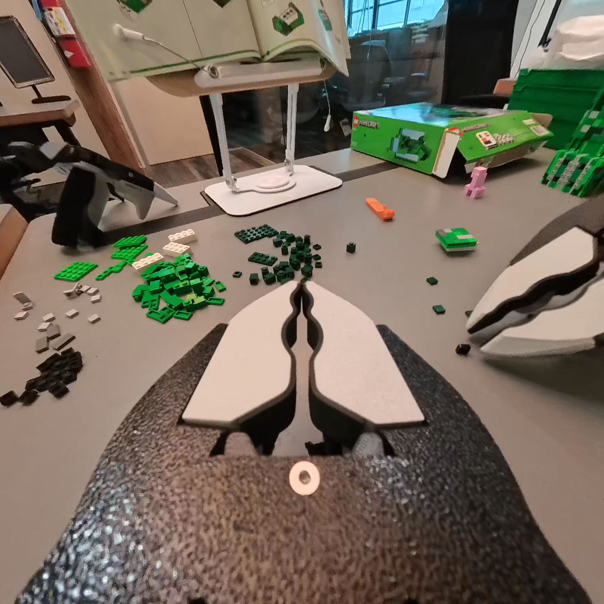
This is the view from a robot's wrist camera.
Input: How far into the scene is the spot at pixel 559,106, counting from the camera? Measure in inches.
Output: 20.4in
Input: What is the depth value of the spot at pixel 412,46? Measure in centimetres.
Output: 321.4cm
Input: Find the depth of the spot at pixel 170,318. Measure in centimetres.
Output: 23.9cm
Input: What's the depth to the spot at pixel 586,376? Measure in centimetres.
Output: 17.8cm
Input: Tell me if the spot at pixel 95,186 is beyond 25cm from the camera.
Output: yes
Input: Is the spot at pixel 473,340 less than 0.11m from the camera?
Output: no
